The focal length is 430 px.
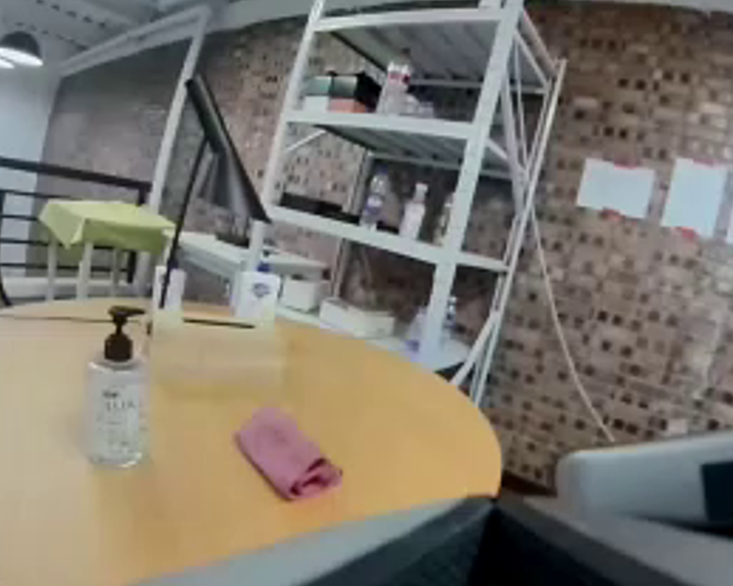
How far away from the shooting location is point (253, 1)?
287.5 cm

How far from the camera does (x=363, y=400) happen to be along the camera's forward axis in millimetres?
731

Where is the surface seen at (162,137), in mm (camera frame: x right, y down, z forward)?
(-1730, -1265, 3433)

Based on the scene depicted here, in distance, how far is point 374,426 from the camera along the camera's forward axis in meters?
0.643

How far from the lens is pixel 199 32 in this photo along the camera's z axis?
3.086 meters

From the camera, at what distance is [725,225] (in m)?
1.145

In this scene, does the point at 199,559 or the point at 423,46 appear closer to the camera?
the point at 199,559

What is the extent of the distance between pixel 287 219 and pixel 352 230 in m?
0.340

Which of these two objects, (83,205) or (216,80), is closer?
(83,205)

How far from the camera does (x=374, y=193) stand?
1.495m

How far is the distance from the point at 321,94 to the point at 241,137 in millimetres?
1390

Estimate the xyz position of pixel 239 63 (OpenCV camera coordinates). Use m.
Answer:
(-0.970, -1.623, 2.905)

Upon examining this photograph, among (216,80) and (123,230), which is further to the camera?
(216,80)

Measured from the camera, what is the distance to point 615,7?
1.376 metres

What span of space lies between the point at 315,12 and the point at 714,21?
1.623 m

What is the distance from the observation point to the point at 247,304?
0.966 m

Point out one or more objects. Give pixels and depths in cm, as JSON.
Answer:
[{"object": "dispenser", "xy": [123, 392], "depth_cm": 42.2}]

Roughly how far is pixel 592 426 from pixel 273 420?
4.517 ft
